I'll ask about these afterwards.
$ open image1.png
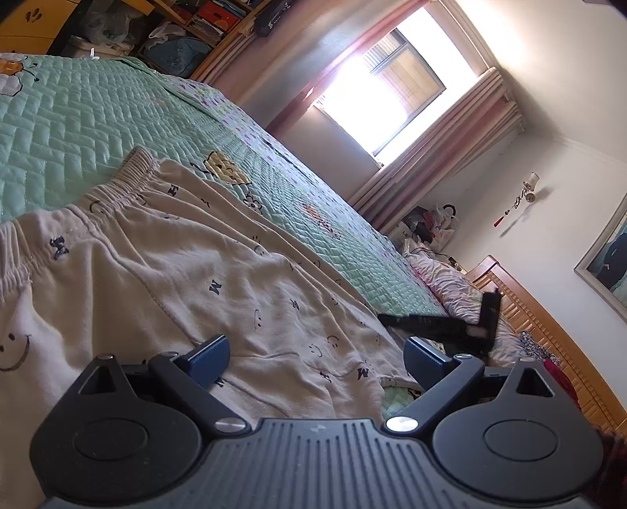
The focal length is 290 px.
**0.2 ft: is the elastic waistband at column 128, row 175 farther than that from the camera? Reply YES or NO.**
YES

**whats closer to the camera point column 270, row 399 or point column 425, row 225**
point column 270, row 399

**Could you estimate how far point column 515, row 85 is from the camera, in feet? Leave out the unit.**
6.2

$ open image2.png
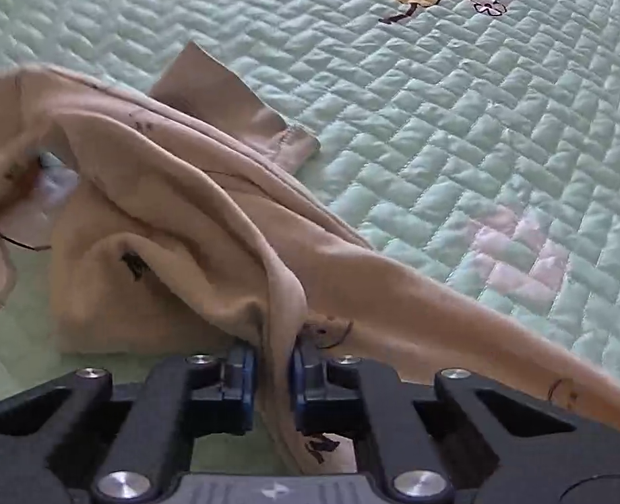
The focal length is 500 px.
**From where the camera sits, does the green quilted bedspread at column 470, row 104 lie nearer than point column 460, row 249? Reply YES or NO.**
NO

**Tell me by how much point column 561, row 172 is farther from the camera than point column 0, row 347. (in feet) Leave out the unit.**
0.2

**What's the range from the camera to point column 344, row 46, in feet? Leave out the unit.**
0.9

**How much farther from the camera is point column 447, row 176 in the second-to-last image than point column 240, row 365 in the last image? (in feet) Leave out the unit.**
7.5

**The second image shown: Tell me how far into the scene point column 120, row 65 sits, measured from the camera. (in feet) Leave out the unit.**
0.9

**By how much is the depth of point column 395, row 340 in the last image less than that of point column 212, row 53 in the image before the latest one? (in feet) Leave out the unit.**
4.0

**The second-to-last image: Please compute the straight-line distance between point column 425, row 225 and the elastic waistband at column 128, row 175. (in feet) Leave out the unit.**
8.5

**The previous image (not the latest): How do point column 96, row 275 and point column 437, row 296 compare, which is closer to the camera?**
point column 96, row 275

